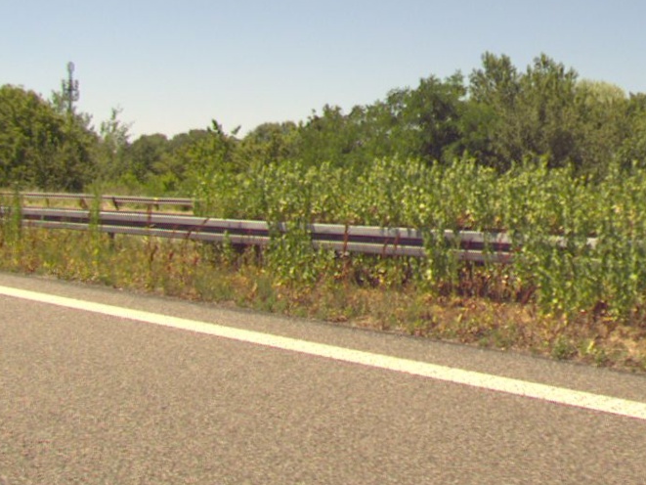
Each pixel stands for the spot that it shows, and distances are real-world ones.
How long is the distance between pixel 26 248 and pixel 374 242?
22.0 ft

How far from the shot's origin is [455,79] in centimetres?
4328

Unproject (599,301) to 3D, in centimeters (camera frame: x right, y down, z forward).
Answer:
(284, 60, 980)

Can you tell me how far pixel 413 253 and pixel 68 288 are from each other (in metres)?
4.74

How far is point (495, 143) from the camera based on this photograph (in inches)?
1560

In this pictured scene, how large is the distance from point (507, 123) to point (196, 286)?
1303 inches

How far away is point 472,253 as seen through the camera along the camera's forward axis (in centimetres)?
990

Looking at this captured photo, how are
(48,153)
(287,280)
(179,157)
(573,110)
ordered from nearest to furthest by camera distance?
(287,280) < (573,110) < (179,157) < (48,153)

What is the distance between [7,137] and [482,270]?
73.5 m

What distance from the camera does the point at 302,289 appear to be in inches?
450

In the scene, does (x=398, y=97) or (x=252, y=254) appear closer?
(x=252, y=254)

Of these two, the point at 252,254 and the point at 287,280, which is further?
the point at 252,254

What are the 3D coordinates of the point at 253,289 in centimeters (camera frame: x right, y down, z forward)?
(-77, 53, 1179)

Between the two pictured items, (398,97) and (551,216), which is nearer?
(551,216)

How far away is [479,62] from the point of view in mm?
43905

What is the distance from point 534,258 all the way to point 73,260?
7975mm

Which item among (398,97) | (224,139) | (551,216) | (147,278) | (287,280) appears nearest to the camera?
(551,216)

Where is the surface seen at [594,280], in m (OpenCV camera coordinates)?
(2.29, 0.32, 8.05)

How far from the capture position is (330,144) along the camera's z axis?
46172 mm

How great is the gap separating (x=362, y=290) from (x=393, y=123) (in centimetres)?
3376

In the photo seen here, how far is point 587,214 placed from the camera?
904cm

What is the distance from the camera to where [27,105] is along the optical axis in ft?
262

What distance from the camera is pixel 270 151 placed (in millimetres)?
54264
